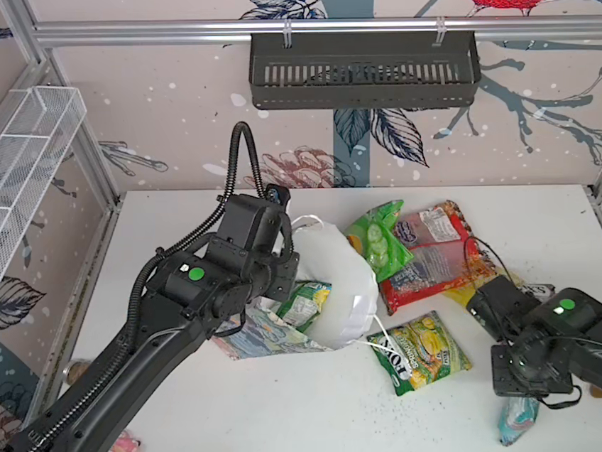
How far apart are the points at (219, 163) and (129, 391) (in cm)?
82.6
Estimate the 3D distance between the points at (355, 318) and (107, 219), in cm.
72.8
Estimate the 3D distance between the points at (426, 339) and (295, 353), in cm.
26.4
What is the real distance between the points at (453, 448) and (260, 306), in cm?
41.5
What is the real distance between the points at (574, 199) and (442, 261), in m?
0.428
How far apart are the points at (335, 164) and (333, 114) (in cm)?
14.2
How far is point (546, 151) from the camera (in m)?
1.193
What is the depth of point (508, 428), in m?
0.798
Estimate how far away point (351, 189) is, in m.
1.273
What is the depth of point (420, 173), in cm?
124.8
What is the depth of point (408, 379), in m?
0.910
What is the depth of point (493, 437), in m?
0.873
